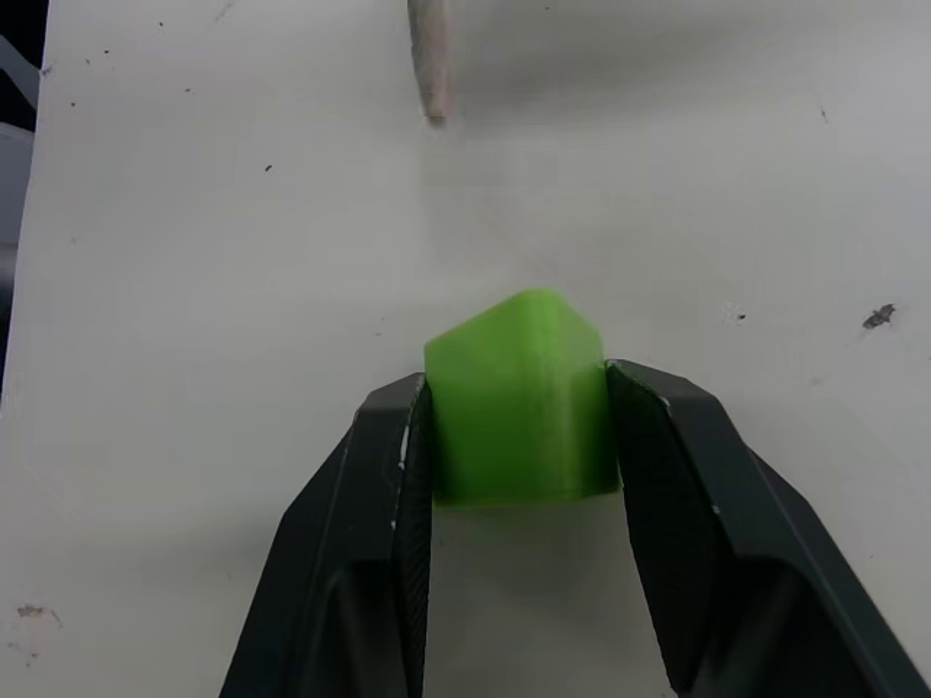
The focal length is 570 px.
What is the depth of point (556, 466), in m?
0.075
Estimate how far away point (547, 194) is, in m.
0.114
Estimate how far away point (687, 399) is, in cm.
7.4
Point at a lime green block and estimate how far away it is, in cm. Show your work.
Pixel: (515, 377)
Opposite edges: (510, 299), (527, 502)
Span in the image = √((527 − 510)² + (502 − 299)²) = 204 px
True span ≈ 2.8 cm
Depth = focal length × true span ÷ span in the image = 570 × 2.8 ÷ 204 = 7.8 cm
